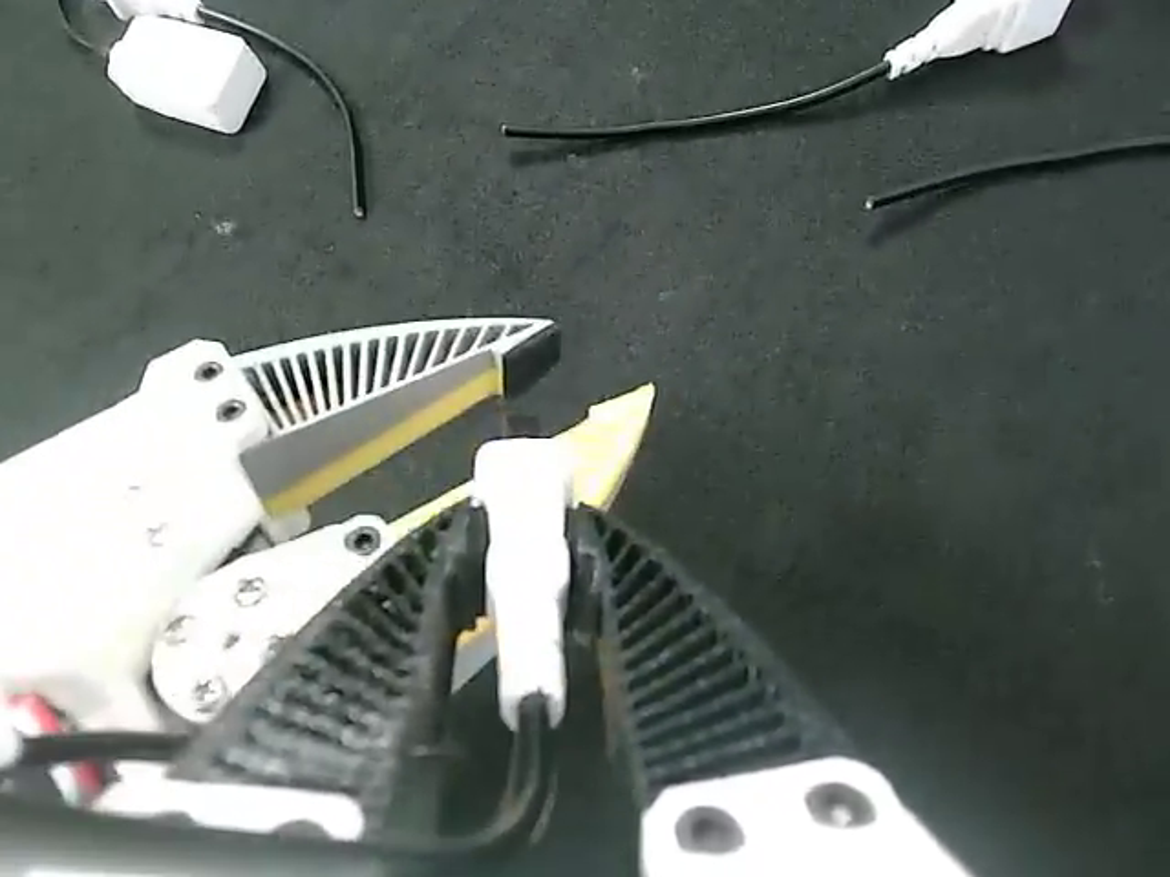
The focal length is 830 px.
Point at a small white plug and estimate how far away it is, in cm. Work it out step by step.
Position in the image: (525, 569)
Edges: (485, 583), (569, 583)
Apparent size = 569 − 485 = 84 px
Physical size ≈ 1.2 cm
Distance from the camera = focal length × physical size ÷ apparent size = 830 × 1.2 ÷ 84 = 11.9 cm
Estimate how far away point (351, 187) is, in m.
0.291
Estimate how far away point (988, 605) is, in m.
0.228
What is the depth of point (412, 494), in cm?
25.7
